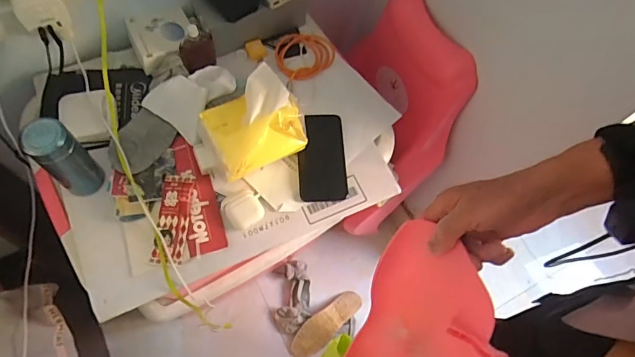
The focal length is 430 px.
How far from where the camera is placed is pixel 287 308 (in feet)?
3.773

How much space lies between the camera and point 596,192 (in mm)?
388

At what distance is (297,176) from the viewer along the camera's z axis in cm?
69.0

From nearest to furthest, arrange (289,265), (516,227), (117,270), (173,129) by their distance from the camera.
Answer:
(516,227), (117,270), (173,129), (289,265)

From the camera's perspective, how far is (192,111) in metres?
0.677

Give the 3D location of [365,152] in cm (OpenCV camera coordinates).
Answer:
(8.0, -4.4, 71.0)

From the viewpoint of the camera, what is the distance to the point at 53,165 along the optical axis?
0.557 meters

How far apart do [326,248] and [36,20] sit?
0.885 meters

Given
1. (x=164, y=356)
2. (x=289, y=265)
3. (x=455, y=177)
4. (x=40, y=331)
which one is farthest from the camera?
(x=289, y=265)

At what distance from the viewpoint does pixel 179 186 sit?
64.0 centimetres

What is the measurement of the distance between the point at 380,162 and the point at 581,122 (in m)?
0.401

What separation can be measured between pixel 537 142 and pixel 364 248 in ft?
1.917

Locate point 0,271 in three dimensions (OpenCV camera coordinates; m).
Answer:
(-0.573, 0.168, 0.776)

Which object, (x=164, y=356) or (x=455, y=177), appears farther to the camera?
(x=164, y=356)

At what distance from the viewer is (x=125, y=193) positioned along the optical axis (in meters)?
0.633

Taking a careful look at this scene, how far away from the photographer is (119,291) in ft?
1.949

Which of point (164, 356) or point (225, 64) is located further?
point (164, 356)

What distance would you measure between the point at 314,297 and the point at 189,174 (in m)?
0.654

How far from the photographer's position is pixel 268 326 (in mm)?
1162

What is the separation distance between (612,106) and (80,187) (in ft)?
2.924

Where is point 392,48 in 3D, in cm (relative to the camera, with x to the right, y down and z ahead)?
(15.4, -26.8, 88.3)

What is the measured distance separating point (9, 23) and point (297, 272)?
853 mm
